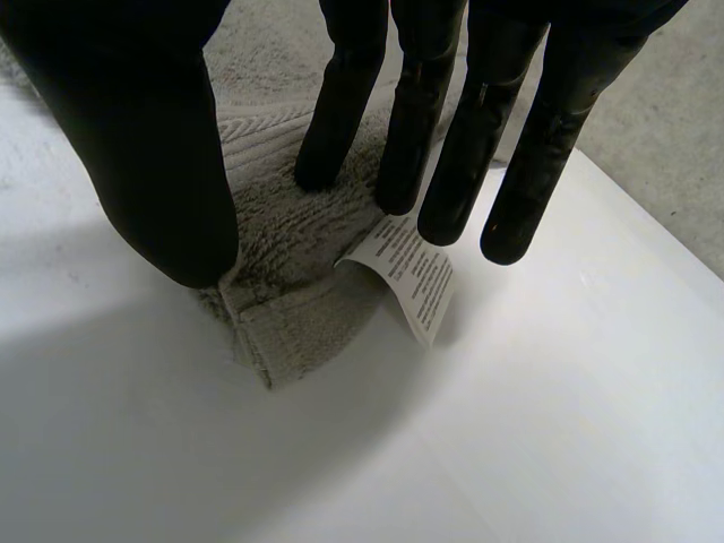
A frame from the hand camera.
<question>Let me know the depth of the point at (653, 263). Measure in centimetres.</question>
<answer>43.3</answer>
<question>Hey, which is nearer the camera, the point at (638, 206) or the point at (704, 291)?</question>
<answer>point at (704, 291)</answer>
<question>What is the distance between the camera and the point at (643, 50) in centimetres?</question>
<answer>50.6</answer>
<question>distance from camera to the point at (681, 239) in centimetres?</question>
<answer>52.3</answer>
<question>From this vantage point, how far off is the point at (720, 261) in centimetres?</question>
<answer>50.6</answer>
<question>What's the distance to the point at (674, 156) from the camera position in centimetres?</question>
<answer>51.0</answer>
